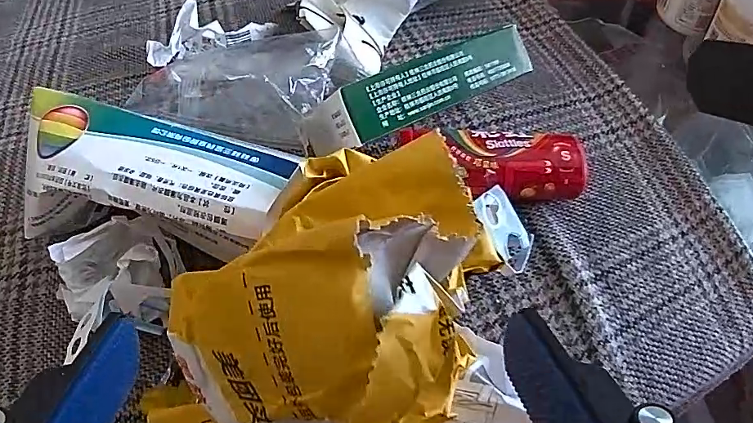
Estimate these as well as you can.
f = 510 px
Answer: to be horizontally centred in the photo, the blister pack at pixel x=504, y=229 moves left.
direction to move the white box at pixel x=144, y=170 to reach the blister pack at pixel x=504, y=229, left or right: right
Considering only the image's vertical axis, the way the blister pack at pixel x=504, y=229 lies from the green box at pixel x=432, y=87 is down.
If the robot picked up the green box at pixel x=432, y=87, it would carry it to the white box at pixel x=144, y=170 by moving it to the left in the frame.
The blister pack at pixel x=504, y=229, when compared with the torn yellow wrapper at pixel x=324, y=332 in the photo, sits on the right.
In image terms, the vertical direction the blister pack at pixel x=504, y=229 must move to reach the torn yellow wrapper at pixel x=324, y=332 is down.
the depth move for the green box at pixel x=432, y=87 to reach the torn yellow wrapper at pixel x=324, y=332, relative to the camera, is closer
